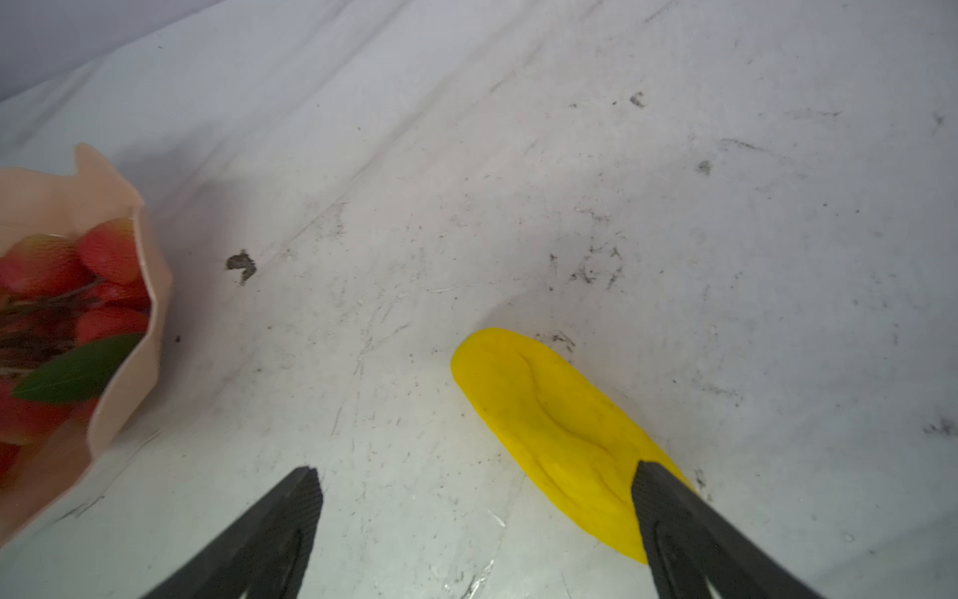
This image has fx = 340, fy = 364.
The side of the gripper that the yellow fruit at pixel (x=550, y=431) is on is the right.
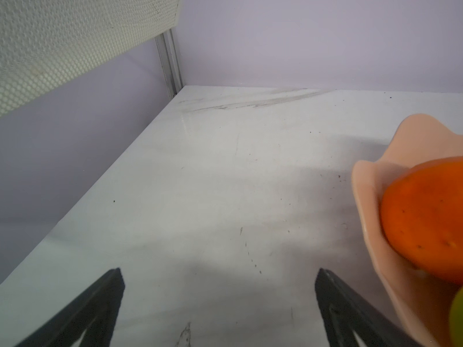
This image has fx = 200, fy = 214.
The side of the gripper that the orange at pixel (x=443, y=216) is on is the right.
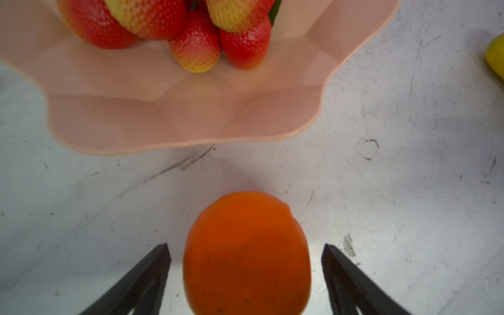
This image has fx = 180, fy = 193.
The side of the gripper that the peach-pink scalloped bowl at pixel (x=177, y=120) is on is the left.
